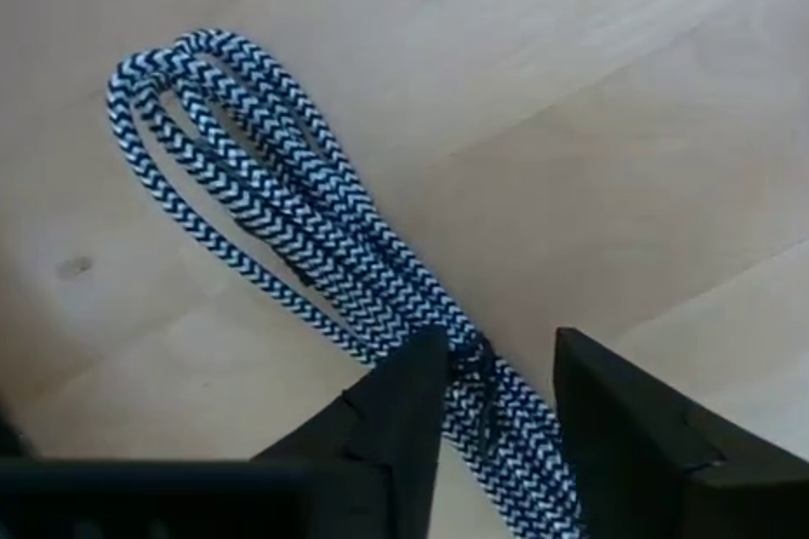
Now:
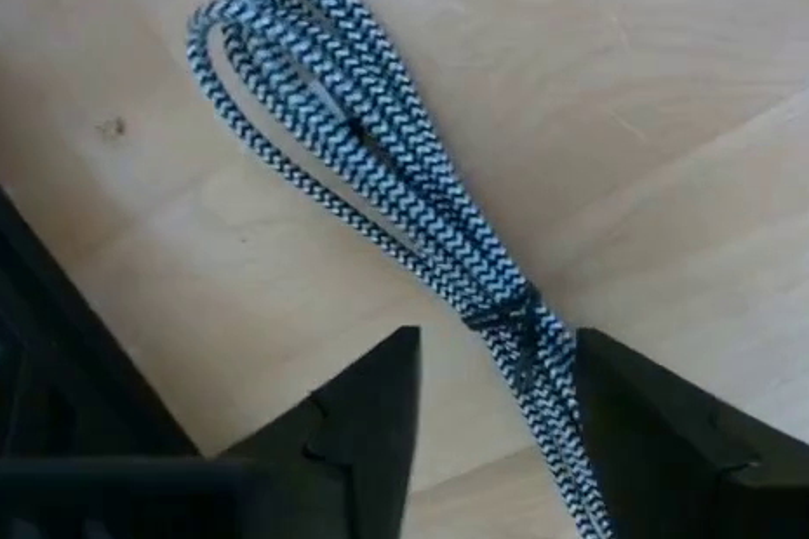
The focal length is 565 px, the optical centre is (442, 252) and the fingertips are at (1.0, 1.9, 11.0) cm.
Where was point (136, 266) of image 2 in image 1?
[91, 409]
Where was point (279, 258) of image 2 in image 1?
[245, 403]
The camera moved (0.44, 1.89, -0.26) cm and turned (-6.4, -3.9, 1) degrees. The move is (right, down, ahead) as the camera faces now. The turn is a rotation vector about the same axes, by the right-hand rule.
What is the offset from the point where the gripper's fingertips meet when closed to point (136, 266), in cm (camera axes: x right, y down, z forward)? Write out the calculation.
Match in image 1: (91, 409)
Lens distortion: small
Without the rotation = (91, 409) rotated by (6.4, 3.9, -1) degrees = (152, 344)
Shift in y = 344 - 266 = 78 px
Pixels from centre = 344 - 252 = 92 px
Depth = (focal length · move down - pixels from centre · move ahead) / shift = (565 · 1.89 - 92 · (-0.26)) / 78 = (1067.85 - (-23.92)) / 78 = 1091.77 / 78 = 14.0 cm
Right of the camera = (x - centre x) · depth / focal length = (136 - 442) · 14.0 / 565 = -7.6 cm
Down from the camera = (y - centre y) · depth / focal length = (266 - 252) · 14.0 / 565 = 0.3 cm
Offset = (right, down, depth) - fingertips = (-7.6, 0.3, 14.0) - (1.0, 1.9, 11.0) = (-8.6, -1.6, 3.0) cm
Between the fingers? no
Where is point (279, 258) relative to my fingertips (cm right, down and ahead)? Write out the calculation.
Match in image 1: (245, 403)
Lens distortion: small
Without the rotation = (245, 403) rotated by (6.4, 3.9, -1) degrees = (293, 338)
Shift in y = 338 - 258 = 80 px
Pixels from centre = 338 - 252 = 86 px
Depth = (focal length · move down - pixels from centre · move ahead) / shift = (565 · 1.89 - 86 · (-0.26)) / 80 = (1067.85 - (-22.36)) / 80 = 1090.21 / 80 = 13.6 cm
Right of the camera = (x - centre x) · depth / focal length = (279 - 442) · 13.6 / 565 = -3.9 cm
Down from the camera = (y - centre y) · depth / focal length = (258 - 252) · 13.6 / 565 = 0.1 cm
Offset = (right, down, depth) - fingertips = (-3.9, 0.1, 13.6) - (1.0, 1.9, 11.0) = (-4.9, -1.8, 2.6) cm
Between the fingers? no
